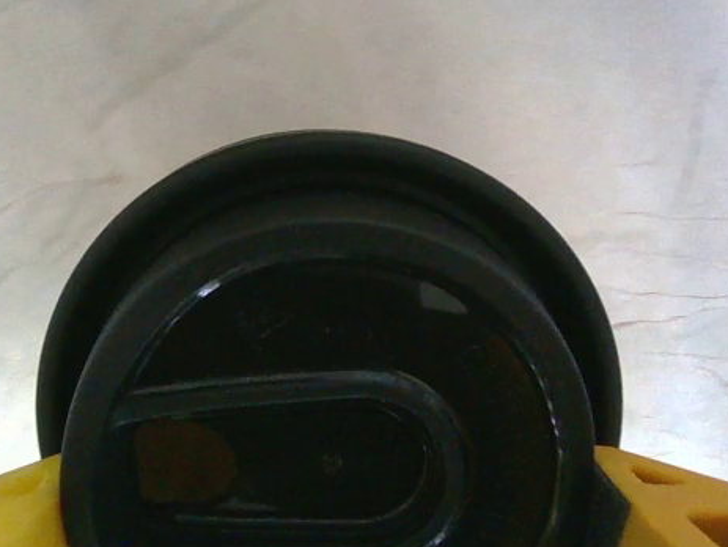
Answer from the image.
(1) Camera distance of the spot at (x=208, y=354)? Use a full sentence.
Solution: Relative to the camera, the spot at (x=208, y=354) sits at a depth of 3.2 inches.
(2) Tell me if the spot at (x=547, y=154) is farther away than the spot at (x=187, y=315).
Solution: Yes
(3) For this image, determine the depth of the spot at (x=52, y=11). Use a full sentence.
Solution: The camera's distance to the spot at (x=52, y=11) comes out to 6.8 inches.
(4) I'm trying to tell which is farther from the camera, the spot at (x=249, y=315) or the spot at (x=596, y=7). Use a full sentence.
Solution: Of the spot at (x=249, y=315) and the spot at (x=596, y=7), the one sitting further away is the spot at (x=596, y=7).
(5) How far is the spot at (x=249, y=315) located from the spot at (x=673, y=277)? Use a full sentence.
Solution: A string stretched from the spot at (x=249, y=315) to the spot at (x=673, y=277) would measure 7.2 inches.
